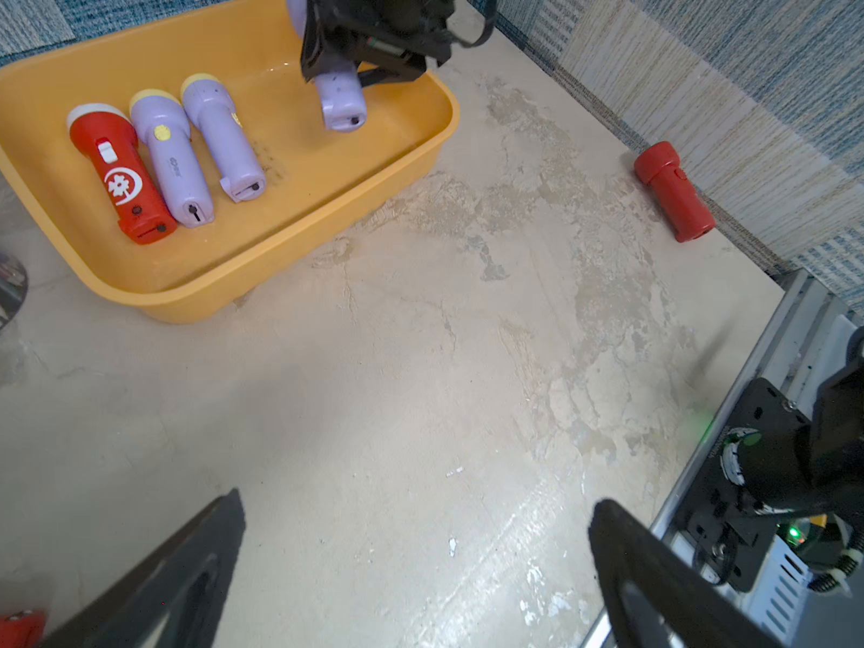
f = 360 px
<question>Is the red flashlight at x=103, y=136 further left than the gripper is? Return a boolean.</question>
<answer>True</answer>
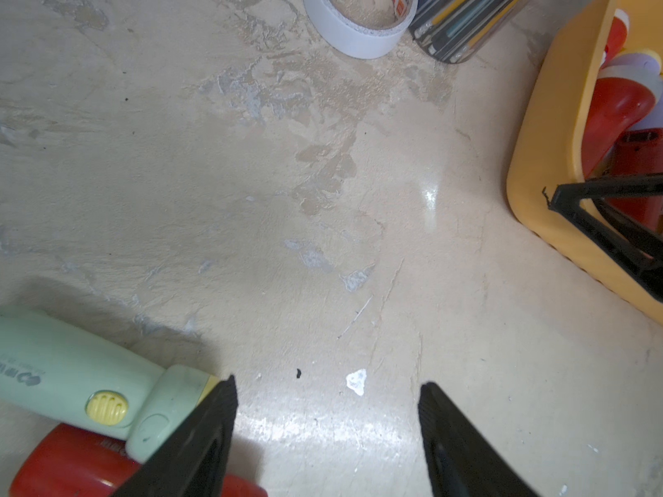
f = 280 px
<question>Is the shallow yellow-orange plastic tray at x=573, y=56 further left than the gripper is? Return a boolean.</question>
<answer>False</answer>
